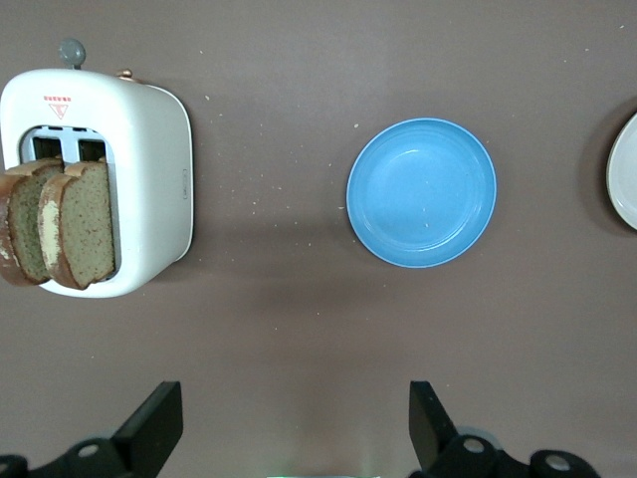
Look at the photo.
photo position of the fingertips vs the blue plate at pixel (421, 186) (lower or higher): Lower
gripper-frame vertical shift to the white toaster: Up by 0.162 meters
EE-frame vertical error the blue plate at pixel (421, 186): Up by 0.107 meters
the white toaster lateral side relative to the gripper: Left
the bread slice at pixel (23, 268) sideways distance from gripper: Left by 0.237 meters
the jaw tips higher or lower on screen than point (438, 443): Higher
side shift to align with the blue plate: Right by 0.145 meters
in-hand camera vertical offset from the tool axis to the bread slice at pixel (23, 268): Up by 0.028 meters
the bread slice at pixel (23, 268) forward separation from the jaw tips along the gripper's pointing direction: 0.155 meters
